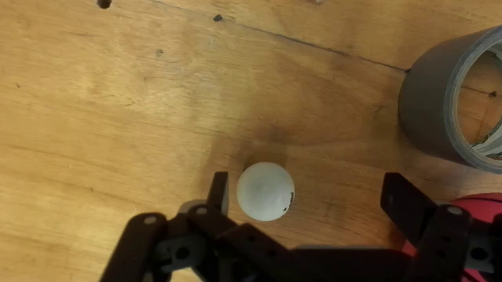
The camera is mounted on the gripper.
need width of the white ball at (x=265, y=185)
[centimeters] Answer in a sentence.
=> The span of the white ball at (x=265, y=185) from edge to edge is 3.8 centimeters.
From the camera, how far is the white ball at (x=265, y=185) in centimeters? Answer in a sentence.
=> From the lens, the white ball at (x=265, y=185) is about 18.8 centimeters away.
